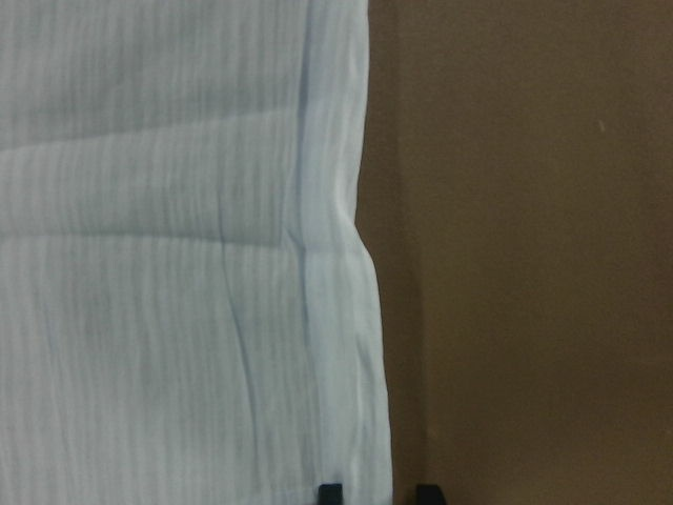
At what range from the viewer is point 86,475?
15.7cm

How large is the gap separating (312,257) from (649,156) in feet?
0.365

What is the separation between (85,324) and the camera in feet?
0.513

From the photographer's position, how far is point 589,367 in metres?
0.155

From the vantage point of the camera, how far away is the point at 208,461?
0.157 m

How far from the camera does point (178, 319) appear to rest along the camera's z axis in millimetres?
156

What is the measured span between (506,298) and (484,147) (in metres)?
0.048

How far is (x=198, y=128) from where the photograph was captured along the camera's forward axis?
0.154m

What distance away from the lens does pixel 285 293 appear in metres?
0.155

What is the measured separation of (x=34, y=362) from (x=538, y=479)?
0.549 feet

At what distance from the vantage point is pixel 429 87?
0.505ft

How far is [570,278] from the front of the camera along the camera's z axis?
155mm

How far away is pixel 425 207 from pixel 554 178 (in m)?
0.042

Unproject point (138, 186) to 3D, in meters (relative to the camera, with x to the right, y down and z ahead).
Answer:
(-0.063, -0.020, 0.155)

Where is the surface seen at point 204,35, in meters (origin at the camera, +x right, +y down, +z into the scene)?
(-0.042, -0.068, 0.154)

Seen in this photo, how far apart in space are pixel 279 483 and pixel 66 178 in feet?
0.390

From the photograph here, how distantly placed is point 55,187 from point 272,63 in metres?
0.080

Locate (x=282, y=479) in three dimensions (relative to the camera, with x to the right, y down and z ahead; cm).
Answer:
(-1.8, 7.3, 15.7)
